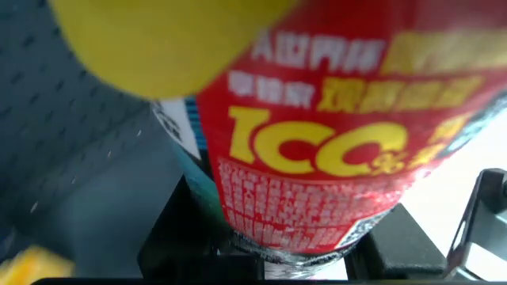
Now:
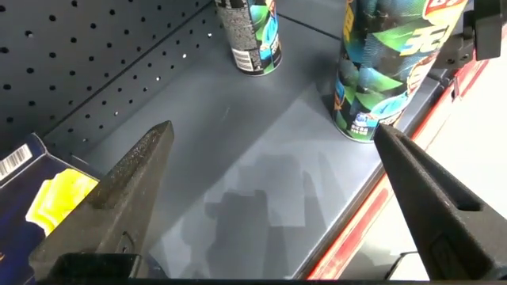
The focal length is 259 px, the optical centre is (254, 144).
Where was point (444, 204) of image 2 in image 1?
on the gripper
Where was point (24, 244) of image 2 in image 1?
out of view
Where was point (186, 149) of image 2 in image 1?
[150, 221]
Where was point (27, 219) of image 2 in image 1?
out of view
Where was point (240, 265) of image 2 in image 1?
out of view
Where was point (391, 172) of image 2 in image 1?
on the gripper
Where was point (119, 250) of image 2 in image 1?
on the gripper
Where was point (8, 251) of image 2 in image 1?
out of view
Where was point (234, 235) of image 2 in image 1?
out of view
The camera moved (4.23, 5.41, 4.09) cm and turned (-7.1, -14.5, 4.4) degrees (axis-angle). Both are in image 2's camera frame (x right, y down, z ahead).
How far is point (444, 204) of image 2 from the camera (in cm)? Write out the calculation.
Match in image 1: it moves with the camera, so can't triangulate
Estimated depth: about 8.2 cm
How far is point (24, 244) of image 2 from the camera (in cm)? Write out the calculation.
Match in image 1: out of view, so can't triangulate
Estimated depth: about 22.1 cm
